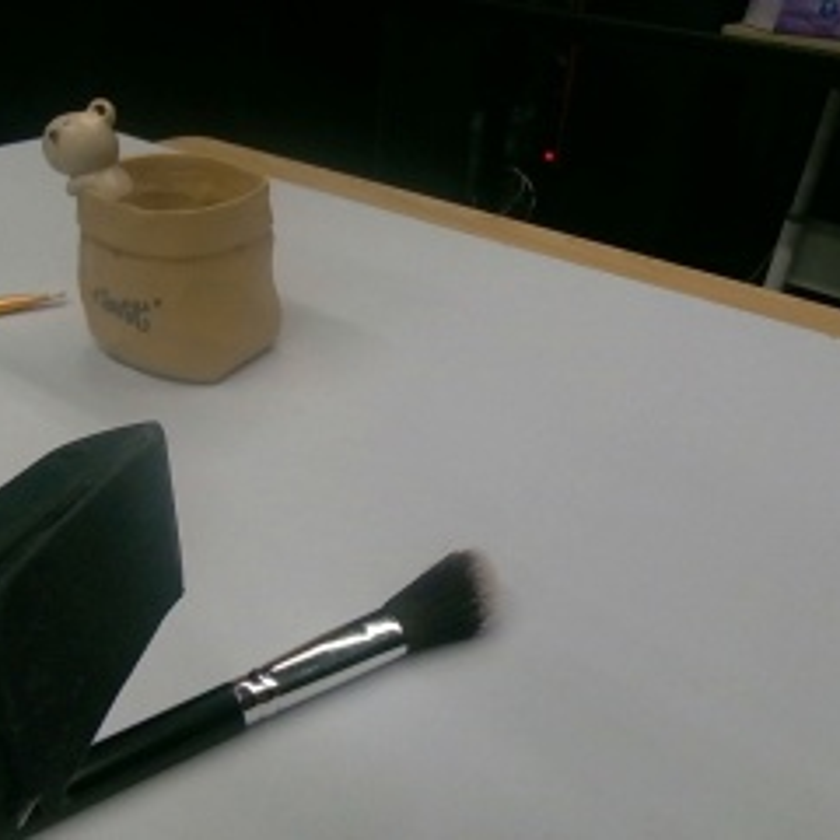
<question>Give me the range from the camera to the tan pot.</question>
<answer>303 millimetres</answer>
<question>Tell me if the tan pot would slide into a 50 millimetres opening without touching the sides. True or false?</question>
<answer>false</answer>
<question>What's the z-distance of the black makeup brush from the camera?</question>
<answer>213 millimetres</answer>
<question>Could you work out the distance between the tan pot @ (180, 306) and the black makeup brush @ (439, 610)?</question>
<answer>171 millimetres</answer>
